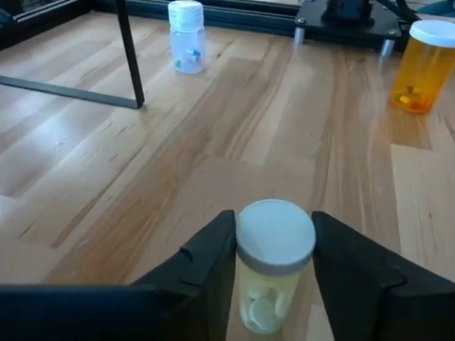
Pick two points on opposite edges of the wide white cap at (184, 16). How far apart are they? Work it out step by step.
True size ≈ 3.2 cm
Endpoints: (169, 16), (203, 16)
Size in pixels = 203 − 169 = 34 px
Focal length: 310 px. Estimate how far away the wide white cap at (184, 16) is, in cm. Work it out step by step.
Depth = focal length × true size ÷ size in pixels = 310 × 3.2 ÷ 34 = 29.2 cm
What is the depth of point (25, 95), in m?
0.272
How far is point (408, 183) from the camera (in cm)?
20.6
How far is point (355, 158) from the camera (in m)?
0.223
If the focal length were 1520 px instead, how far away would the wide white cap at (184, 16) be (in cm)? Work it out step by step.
Depth = focal length × true size ÷ size in pixels = 1520 × 3.2 ÷ 34 = 143.1 cm
